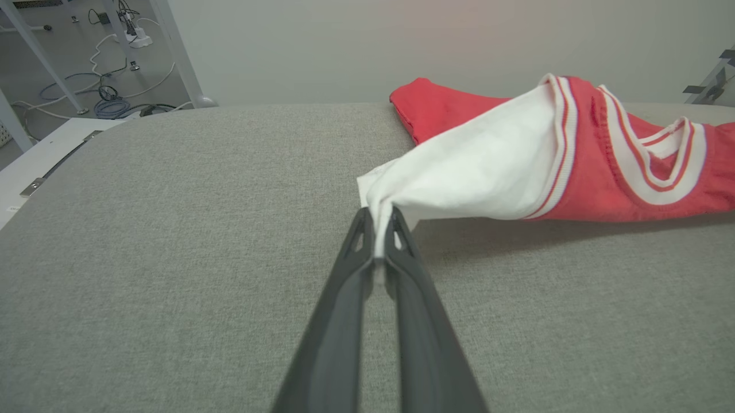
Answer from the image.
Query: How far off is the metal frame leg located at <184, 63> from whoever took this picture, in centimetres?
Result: 52.6 cm
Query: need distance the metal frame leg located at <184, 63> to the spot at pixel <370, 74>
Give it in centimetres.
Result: 35.9 cm
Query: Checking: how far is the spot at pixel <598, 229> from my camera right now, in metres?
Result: 0.215 m
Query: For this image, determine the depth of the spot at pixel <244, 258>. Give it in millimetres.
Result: 191 mm
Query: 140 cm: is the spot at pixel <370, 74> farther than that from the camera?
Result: No
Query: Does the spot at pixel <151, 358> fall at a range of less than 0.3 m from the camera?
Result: Yes
